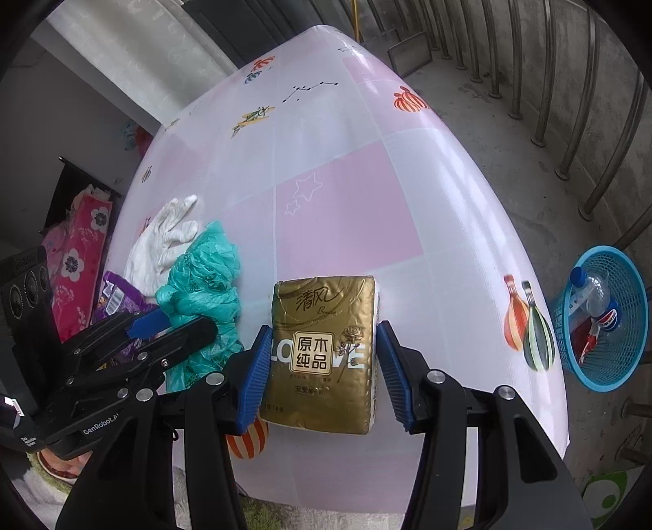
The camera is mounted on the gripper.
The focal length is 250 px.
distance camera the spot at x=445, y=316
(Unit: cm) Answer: Close to 11.0 centimeters.
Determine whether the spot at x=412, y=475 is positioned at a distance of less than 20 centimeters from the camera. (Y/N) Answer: Y
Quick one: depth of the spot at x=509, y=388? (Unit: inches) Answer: Maybe 2.4 inches.
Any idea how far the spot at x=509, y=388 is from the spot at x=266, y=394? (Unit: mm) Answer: It's about 102 millimeters.
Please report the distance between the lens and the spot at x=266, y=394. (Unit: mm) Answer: 105 millimeters or so.
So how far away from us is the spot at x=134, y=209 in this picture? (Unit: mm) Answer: 373 millimeters from the camera.
